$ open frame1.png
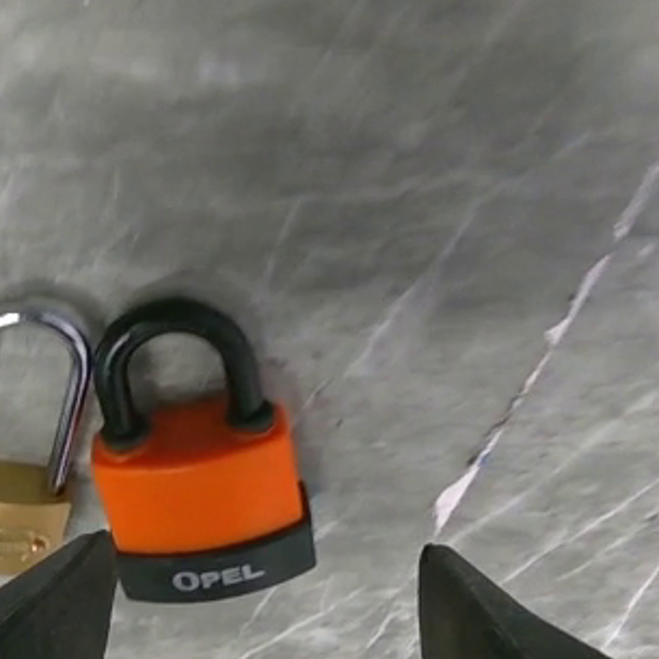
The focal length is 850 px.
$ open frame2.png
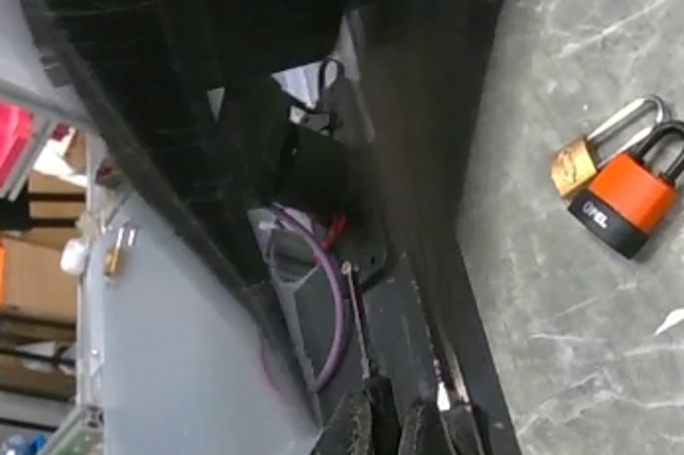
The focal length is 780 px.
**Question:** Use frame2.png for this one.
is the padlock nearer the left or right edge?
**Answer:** right

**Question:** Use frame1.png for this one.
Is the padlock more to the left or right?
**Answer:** left

